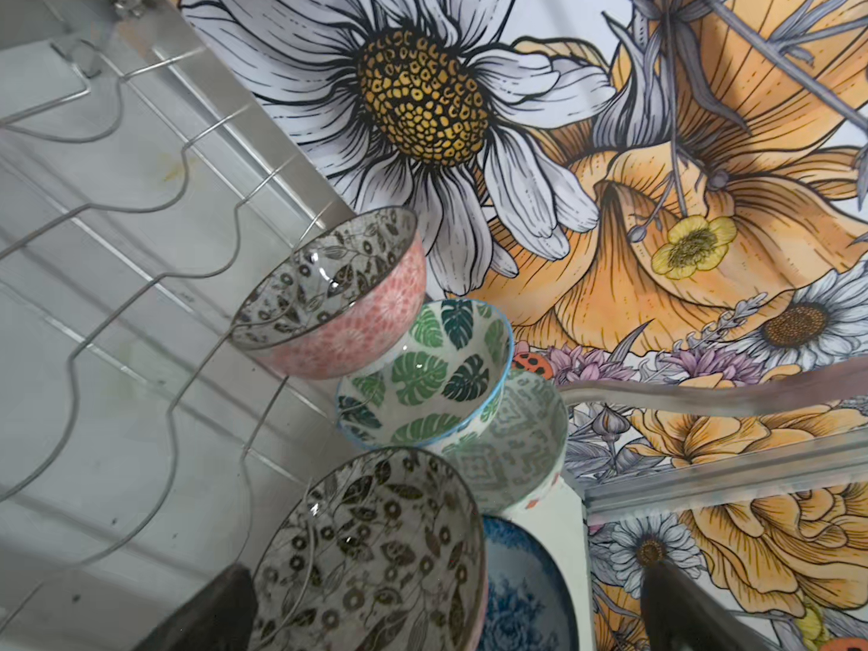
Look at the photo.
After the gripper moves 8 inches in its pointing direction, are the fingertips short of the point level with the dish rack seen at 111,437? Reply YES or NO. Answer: NO
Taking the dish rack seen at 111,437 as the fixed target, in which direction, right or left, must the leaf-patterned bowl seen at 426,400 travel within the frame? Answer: left
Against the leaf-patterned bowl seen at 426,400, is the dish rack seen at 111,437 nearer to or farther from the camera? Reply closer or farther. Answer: closer
